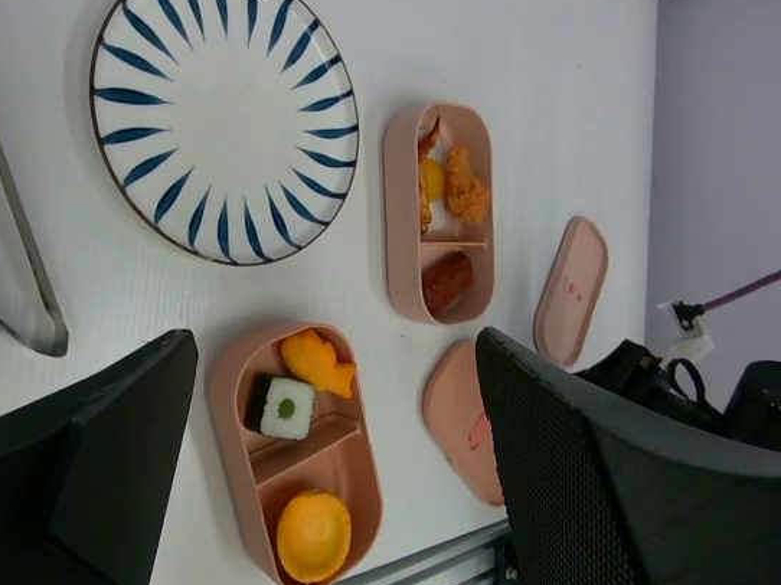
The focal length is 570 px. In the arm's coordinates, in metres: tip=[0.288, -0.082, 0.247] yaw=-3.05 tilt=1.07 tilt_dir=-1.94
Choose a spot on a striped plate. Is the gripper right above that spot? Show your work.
Striped plate: pixel (225, 113)
Going straight down, the gripper lands at: (86, 312)
Error right in the picture: about 0.086 m
Error up in the picture: about 0.134 m
Picture right, in the arm's axes = (cos(yaw), sin(yaw)) = (cos(-3.05), sin(-3.05)) = (-0.996, -0.091)
Picture up, in the arm's axes = (-sin(yaw), cos(yaw)) = (0.091, -0.996)
Move = error right * picture right + error up * picture up = 0.086 * (-0.996, -0.091) + 0.134 * (0.091, -0.996) = (-0.073, -0.141) m
New position = tip + move = (0.288, -0.082) + (-0.073, -0.141) = (0.215, -0.223) m
Length of the move = sqrt((-0.073)^2 + (-0.141)^2) = 0.159 m
Lined up (within 0.02 m)? 0.159 >= 0.02, so no
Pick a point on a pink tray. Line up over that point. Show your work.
Pink tray: pixel (411, 252)
Going straight down, the gripper lands at: (86, 312)
Error right in the picture: about 0.241 m
Error up in the picture: about 0.043 m
Picture right, in the arm's axes = (cos(yaw), sin(yaw)) = (cos(-3.05), sin(-3.05)) = (-0.996, -0.091)
Picture up, in the arm's axes = (-sin(yaw), cos(yaw)) = (0.091, -0.996)
Move = error right * picture right + error up * picture up = 0.241 * (-0.996, -0.091) + 0.043 * (0.091, -0.996) = (-0.236, -0.065) m
New position = tip + move = (0.288, -0.082) + (-0.236, -0.065) = (0.052, -0.147) m
Length of the move = sqrt((-0.236)^2 + (-0.065)^2) = 0.245 m
Already lined up (within 0.02 m)? 0.245 >= 0.02, so no
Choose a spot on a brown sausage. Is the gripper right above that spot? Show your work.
Brown sausage: pixel (445, 278)
Going straight down, the gripper lands at: (86, 312)
Error right in the picture: about 0.301 m
Error up in the picture: about 0.023 m
Picture right, in the arm's axes = (cos(yaw), sin(yaw)) = (cos(-3.05), sin(-3.05)) = (-0.996, -0.091)
Picture up, in the arm's axes = (-sin(yaw), cos(yaw)) = (0.091, -0.996)
Move = error right * picture right + error up * picture up = 0.301 * (-0.996, -0.091) + 0.023 * (0.091, -0.996) = (-0.298, -0.050) m
New position = tip + move = (0.288, -0.082) + (-0.298, -0.050) = (-0.010, -0.132) m
Length of the move = sqrt((-0.298)^2 + (-0.050)^2) = 0.302 m
Lined up (within 0.02 m)? 0.302 >= 0.02, so no
